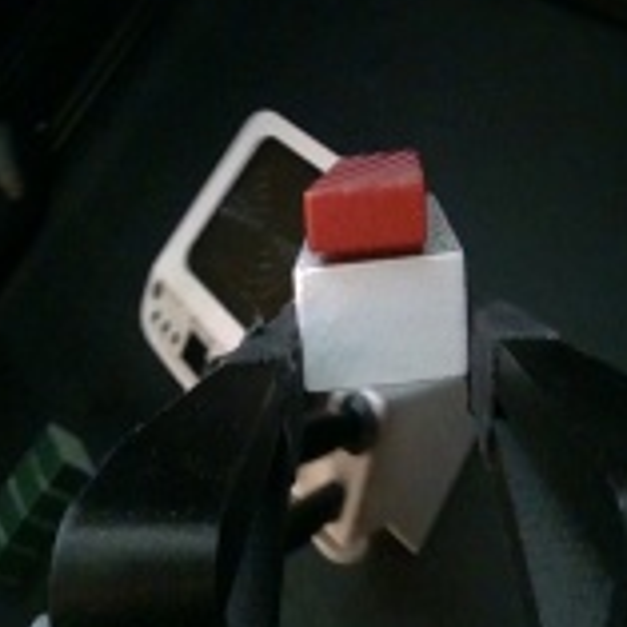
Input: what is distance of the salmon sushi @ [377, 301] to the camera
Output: 12.8 cm
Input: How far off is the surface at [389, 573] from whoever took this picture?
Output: 39.4 cm
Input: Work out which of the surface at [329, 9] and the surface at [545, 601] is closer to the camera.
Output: The surface at [545, 601]
